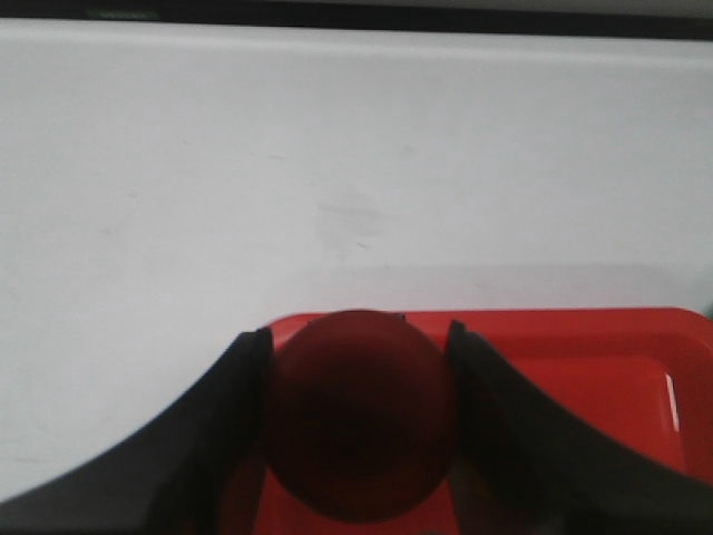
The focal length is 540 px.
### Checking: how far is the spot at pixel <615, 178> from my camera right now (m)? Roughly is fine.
The camera is 0.36 m from the spot at pixel <615, 178>.

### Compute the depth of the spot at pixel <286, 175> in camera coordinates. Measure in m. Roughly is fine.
Its depth is about 0.33 m.

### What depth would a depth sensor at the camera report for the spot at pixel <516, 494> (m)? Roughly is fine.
Approximately 0.08 m.

